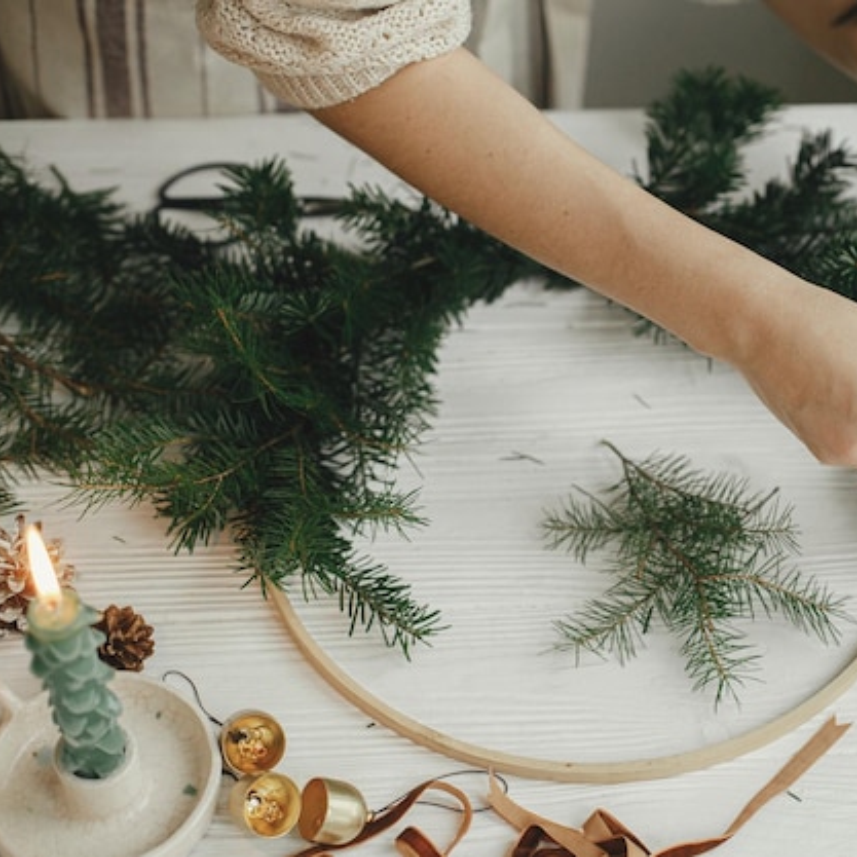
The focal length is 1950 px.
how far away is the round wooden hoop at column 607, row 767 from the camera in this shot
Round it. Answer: In camera coordinates, the round wooden hoop at column 607, row 767 has a depth of 86 centimetres.
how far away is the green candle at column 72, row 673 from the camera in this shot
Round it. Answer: In camera coordinates, the green candle at column 72, row 673 has a depth of 73 centimetres.
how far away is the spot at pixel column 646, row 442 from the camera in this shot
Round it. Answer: In camera coordinates, the spot at pixel column 646, row 442 has a depth of 96 centimetres.
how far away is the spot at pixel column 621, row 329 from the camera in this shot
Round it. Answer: In camera coordinates, the spot at pixel column 621, row 329 has a depth of 101 centimetres.
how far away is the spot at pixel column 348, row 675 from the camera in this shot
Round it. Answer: In camera coordinates, the spot at pixel column 348, row 675 has a depth of 88 centimetres.
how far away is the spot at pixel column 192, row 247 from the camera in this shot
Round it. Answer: In camera coordinates, the spot at pixel column 192, row 247 has a depth of 99 centimetres.
